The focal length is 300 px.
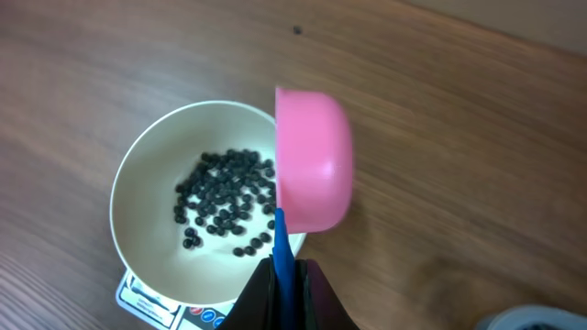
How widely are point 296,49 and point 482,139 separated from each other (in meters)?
0.245

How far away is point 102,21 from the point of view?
426 millimetres

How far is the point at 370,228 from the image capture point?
320 mm

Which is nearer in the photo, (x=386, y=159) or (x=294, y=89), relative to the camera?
(x=386, y=159)

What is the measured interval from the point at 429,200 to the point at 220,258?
0.227 meters

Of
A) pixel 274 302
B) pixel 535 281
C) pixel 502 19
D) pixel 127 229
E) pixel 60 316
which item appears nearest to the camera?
pixel 274 302

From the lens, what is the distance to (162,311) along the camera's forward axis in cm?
30.4

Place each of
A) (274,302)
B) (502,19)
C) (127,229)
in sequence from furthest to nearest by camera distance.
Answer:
(502,19) > (127,229) > (274,302)

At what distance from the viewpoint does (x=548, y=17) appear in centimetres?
34.5

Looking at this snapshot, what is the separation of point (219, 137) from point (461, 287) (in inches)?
11.35

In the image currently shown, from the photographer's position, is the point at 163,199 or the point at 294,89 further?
the point at 294,89

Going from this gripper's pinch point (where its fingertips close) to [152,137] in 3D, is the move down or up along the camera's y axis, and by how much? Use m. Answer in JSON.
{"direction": "up", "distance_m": 0.059}

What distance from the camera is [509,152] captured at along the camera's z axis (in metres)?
0.325

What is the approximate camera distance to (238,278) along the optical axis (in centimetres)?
26.6

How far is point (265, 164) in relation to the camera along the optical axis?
298mm

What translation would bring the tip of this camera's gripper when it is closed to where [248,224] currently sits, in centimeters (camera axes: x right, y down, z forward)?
(-4.2, 2.4, 19.9)

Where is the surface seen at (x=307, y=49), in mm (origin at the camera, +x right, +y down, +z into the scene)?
(22, -148, 381)

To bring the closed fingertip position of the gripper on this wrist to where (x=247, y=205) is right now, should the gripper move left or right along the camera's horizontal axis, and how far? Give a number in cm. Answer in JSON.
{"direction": "left", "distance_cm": 4.3}

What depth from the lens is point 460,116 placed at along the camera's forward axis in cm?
34.0

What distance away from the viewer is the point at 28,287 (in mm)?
343

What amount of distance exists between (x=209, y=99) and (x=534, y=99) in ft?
1.258

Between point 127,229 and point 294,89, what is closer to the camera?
point 127,229

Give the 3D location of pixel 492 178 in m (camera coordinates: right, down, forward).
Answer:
(0.219, 0.015, 0.320)

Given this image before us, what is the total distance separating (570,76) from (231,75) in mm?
400

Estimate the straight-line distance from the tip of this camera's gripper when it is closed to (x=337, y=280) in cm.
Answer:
23.8

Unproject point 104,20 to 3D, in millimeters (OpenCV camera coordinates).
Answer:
(-270, -208, 426)

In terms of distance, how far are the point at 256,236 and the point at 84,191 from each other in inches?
9.28
